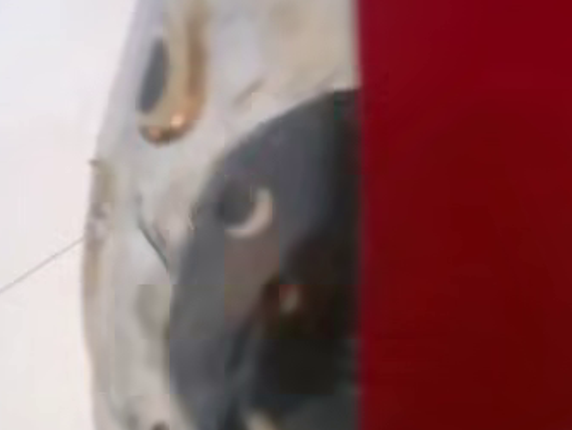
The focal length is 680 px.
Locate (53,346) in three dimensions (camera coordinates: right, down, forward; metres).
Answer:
(-0.080, 0.046, 0.245)

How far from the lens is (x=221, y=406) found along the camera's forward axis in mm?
175

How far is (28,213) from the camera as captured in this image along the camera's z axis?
30.0cm

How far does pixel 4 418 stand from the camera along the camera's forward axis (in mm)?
226

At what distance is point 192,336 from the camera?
0.647ft

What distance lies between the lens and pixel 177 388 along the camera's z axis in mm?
190

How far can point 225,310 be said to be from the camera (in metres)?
0.197

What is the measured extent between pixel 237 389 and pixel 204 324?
2.8 cm

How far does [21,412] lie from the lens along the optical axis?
0.747 ft

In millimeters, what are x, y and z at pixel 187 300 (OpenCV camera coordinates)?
(-29, 26, 208)

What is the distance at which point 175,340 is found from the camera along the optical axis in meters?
0.201

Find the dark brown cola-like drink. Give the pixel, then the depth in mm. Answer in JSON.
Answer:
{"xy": [271, 413], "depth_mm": 164}
